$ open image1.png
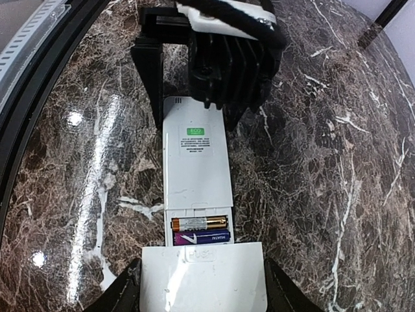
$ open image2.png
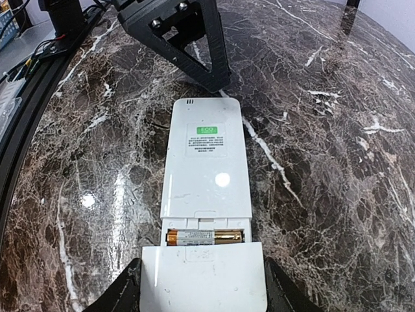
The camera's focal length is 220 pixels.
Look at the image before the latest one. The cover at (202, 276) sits 0.082 m from the camera.
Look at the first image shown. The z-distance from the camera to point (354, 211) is 0.210 m.
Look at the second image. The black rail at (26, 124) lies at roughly 0.202 m from the camera.
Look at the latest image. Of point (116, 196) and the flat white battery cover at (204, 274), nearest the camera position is the flat white battery cover at (204, 274).
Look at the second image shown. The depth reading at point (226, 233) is 0.120 m.
